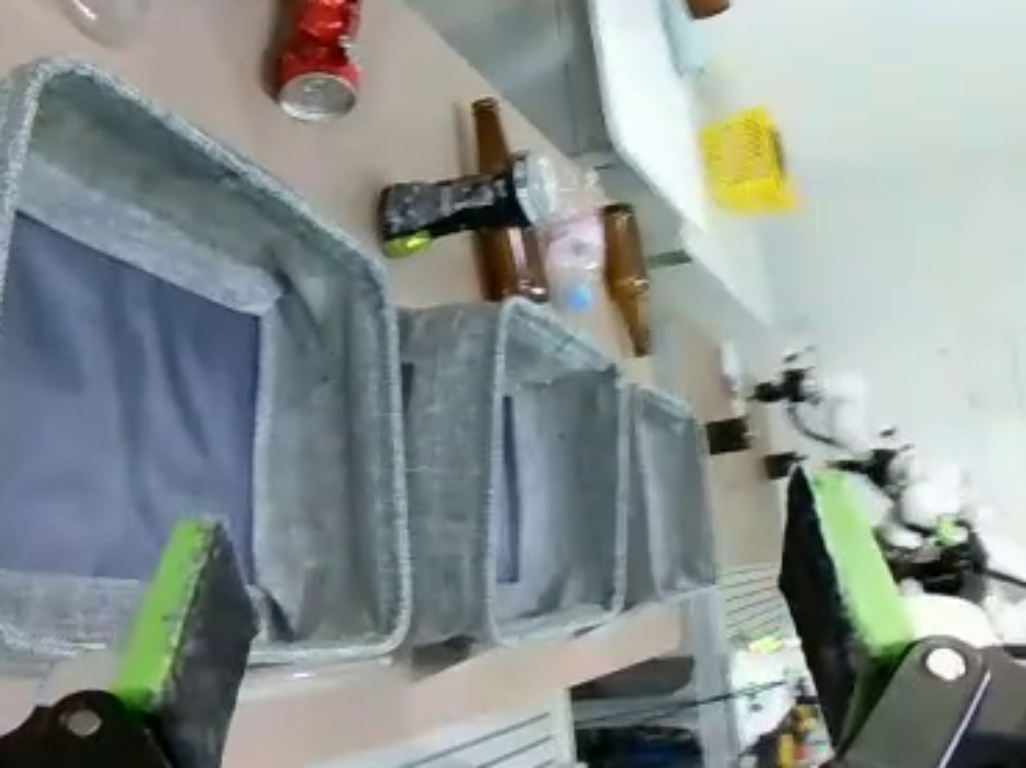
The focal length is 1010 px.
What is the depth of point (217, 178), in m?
0.46
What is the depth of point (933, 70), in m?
3.16
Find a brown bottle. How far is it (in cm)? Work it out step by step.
Pixel: (628, 281)
Endpoints: (622, 205), (630, 338)
Size in pixels = √((630 − 622)² + (338 − 205)²) = 133 px
Real size ≈ 17.0 cm
Depth = focal length × real size ÷ size in pixels = 1010 × 17.0 ÷ 133 = 129.1 cm
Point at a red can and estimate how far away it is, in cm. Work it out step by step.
Pixel: (314, 62)
Endpoints: (286, 34), (352, 39)
Size in pixels = √((352 − 286)² + (39 − 34)²) = 66 px
Real size ≈ 4.5 cm
Depth = focal length × real size ÷ size in pixels = 1010 × 4.5 ÷ 66 = 68.9 cm
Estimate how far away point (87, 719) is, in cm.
9.5
